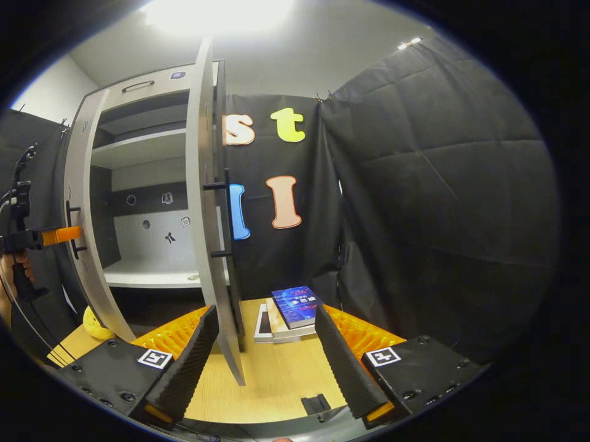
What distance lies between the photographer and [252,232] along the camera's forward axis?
101.0 cm

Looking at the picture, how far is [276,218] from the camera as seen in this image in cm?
104.8

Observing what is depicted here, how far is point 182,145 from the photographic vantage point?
19.11 inches

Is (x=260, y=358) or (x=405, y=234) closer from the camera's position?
(x=260, y=358)

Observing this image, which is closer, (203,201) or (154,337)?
(154,337)

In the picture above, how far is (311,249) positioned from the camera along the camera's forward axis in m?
1.10

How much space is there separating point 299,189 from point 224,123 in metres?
0.69

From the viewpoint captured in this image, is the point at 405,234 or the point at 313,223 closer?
the point at 405,234

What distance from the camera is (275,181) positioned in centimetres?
103.6

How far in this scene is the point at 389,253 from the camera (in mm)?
763

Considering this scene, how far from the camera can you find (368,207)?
2.812 feet

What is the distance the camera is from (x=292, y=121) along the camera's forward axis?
1048mm

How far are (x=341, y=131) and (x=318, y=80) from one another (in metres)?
0.71

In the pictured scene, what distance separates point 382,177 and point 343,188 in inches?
12.33

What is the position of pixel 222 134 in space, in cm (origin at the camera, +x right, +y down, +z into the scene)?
(-16.3, -23.4, 40.4)

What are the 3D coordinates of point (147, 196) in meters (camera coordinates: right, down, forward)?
(-0.548, -0.112, 0.586)

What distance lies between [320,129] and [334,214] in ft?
1.93
